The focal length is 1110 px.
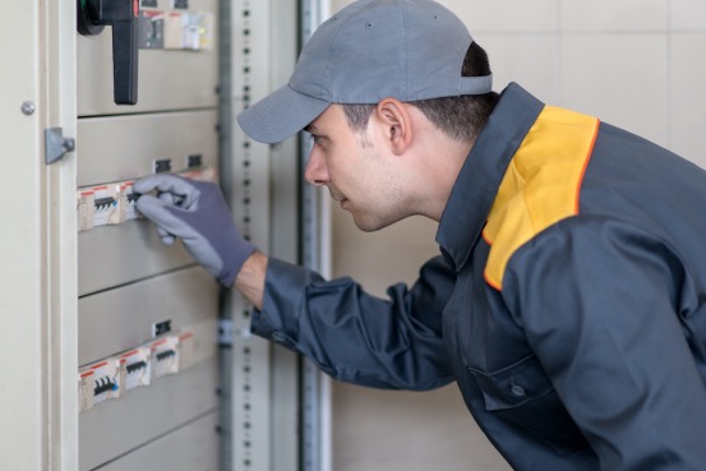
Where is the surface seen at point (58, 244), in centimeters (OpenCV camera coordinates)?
(-40, 1, 149)

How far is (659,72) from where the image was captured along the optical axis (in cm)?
219

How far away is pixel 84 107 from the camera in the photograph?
166cm

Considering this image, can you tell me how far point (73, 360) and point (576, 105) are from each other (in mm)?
1176

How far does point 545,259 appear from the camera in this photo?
3.95ft

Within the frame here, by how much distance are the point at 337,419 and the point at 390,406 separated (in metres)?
0.12

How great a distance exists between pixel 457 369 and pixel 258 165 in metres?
0.79

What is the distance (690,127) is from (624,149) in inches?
34.7

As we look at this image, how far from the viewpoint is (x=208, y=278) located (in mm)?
2120

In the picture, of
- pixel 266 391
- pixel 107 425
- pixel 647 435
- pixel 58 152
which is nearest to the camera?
pixel 647 435

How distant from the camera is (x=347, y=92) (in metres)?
1.49

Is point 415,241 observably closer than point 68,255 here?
No

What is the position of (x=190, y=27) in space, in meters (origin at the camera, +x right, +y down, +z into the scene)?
(-0.29, -0.37, 1.98)

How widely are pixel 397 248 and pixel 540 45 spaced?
52 centimetres

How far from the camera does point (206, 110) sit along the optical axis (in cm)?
208

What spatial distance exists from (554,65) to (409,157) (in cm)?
82

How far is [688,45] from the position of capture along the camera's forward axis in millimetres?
2172

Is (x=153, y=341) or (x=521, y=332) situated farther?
(x=153, y=341)

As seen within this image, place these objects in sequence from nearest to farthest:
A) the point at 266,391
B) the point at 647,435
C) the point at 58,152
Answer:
the point at 647,435
the point at 58,152
the point at 266,391

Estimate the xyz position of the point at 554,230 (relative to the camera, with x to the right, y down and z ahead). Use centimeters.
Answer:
(22, -1, 121)

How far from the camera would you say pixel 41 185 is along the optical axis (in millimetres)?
1473

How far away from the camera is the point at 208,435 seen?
7.11 feet

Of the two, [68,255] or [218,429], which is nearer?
[68,255]
